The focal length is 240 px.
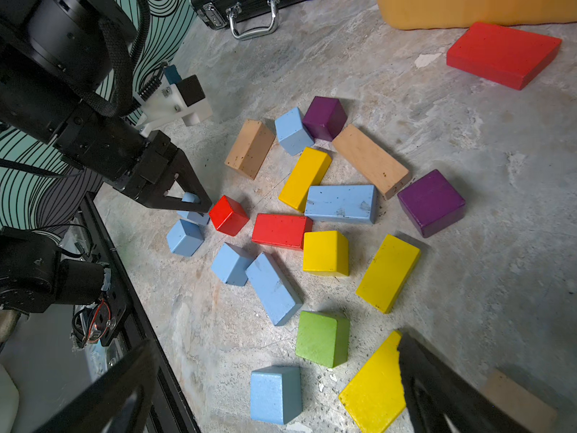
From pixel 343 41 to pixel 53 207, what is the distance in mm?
690

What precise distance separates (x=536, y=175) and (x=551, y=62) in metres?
0.085

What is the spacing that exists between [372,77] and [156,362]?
0.950 ft

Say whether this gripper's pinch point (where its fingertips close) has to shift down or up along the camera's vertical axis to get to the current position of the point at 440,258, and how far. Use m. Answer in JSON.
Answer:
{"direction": "up", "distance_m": 0.022}

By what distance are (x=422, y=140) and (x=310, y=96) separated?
5.50 inches

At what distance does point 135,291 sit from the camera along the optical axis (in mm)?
345

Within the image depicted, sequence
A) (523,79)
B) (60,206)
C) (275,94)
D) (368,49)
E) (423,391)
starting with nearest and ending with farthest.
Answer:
(423,391)
(523,79)
(368,49)
(275,94)
(60,206)

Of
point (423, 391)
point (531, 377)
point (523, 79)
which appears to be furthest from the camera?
point (523, 79)

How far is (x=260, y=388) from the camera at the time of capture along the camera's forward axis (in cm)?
18.8

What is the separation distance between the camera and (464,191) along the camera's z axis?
0.627ft

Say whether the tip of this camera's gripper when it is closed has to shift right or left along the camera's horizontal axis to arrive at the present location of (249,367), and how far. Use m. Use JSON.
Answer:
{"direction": "left", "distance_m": 0.031}

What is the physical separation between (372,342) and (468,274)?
3.15 inches

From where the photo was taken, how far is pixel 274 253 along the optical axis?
10.00 inches

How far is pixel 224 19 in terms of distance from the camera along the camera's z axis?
1.402 feet

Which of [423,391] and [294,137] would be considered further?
[294,137]

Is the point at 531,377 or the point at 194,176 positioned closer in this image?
the point at 531,377

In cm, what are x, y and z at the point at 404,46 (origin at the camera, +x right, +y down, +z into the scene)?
(11.6, -16.1, 25.4)

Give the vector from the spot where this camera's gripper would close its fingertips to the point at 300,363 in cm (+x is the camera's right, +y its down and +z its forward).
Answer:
(1.6, 6.6, 11.3)

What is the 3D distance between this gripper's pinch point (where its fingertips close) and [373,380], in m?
0.110

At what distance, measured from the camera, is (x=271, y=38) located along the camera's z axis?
37.1 cm

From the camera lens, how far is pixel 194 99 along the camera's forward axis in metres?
0.268

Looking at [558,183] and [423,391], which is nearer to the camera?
[423,391]

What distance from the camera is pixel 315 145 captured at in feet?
0.884

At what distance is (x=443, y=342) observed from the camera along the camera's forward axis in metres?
0.170

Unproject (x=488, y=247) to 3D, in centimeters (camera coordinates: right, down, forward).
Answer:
(13.4, 1.9, 17.5)

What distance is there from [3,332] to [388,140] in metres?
0.864

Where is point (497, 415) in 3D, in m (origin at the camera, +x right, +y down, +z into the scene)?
(0.052, 0.047, 0.066)
